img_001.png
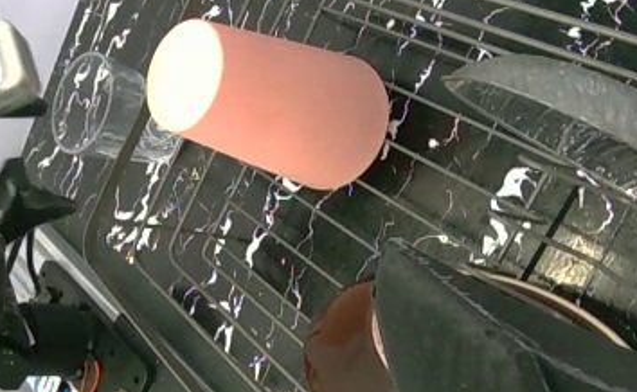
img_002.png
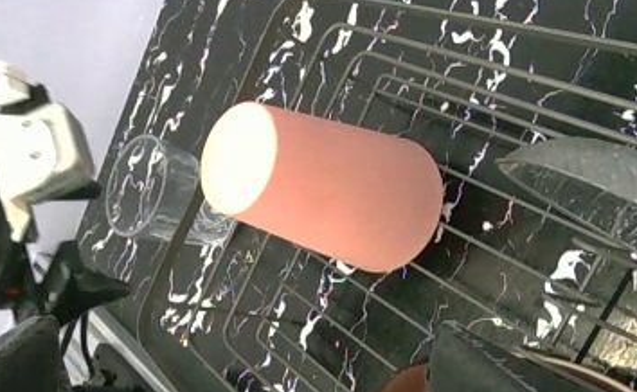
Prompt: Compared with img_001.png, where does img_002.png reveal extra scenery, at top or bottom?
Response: top

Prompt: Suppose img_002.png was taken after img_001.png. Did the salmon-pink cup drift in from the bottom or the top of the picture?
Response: the top

